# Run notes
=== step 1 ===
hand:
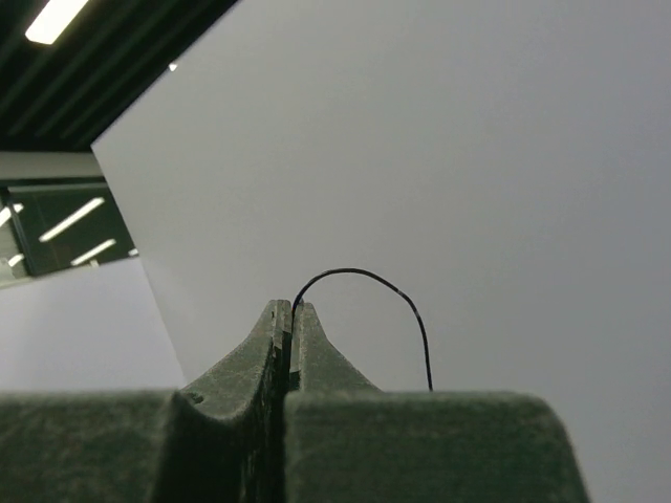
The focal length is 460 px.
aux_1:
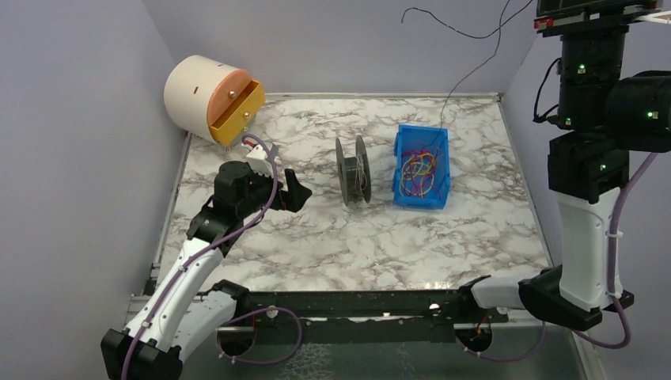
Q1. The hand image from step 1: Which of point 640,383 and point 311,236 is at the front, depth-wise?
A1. point 640,383

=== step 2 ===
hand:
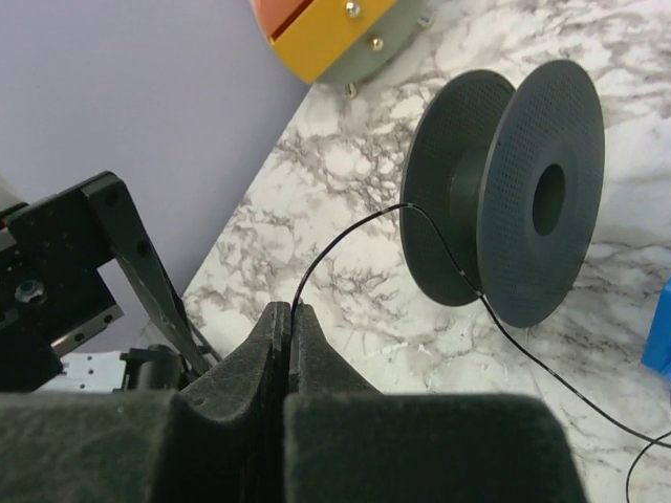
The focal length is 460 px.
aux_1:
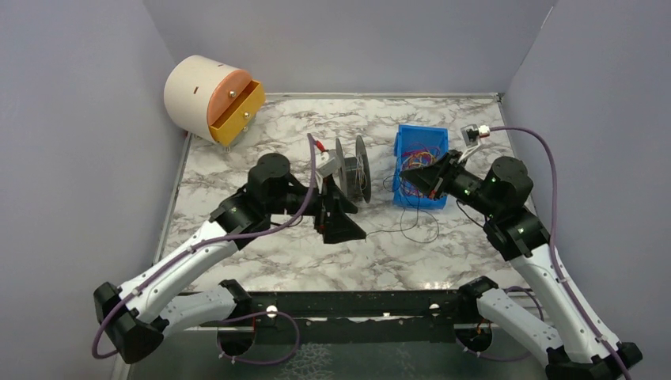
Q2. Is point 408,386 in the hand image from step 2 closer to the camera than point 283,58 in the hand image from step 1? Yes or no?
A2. yes

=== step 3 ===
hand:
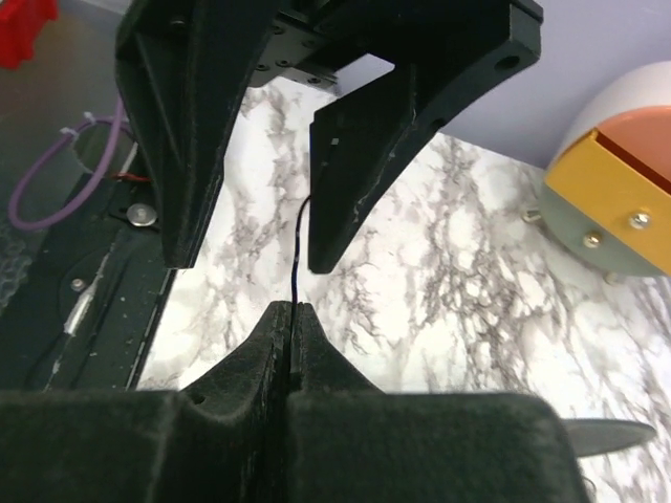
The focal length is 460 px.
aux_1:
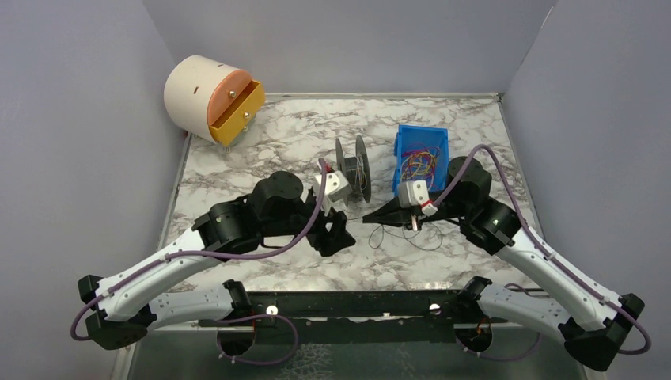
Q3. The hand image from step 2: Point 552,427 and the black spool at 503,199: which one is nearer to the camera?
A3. point 552,427

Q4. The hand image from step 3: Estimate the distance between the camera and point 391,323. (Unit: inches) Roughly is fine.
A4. 21 inches

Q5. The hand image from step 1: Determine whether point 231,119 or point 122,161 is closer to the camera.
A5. point 231,119

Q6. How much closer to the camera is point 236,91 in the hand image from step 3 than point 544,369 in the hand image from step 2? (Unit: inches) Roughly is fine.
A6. 11 inches

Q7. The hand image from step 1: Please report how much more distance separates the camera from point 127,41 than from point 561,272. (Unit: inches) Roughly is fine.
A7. 80 inches

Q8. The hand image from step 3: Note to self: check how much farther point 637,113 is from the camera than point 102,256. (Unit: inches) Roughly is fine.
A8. 4 inches

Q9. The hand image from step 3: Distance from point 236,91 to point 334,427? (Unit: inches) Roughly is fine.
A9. 5 inches

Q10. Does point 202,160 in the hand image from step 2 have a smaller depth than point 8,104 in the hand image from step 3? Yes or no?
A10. no

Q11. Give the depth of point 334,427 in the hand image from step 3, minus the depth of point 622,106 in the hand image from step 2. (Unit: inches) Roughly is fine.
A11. -17 inches

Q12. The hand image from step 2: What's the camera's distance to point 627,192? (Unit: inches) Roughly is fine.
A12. 16 inches

